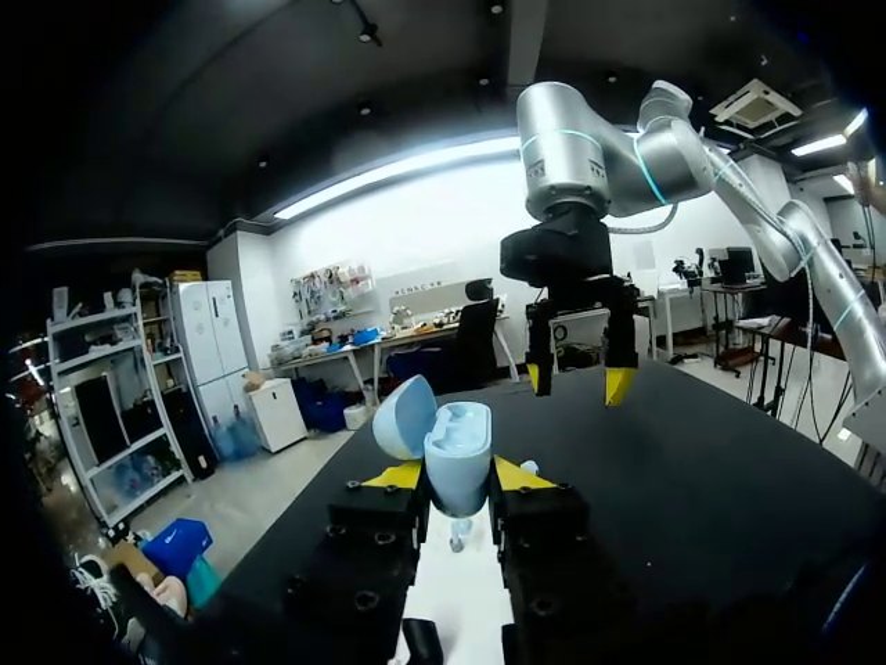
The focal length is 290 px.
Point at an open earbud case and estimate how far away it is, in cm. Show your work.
Position in the image: (456, 449)
Opposite edges: (396, 390), (485, 479)
Apparent size = sqrt((485 - 396)**2 + (479 - 390)**2) = 126 px
Real size ~ 4.6 cm
Depth = focal length * real size / apparent size = 290 * 4.6 / 126 = 10.6 cm
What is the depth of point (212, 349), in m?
2.252
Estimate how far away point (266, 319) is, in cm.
304.5
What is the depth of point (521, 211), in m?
2.857
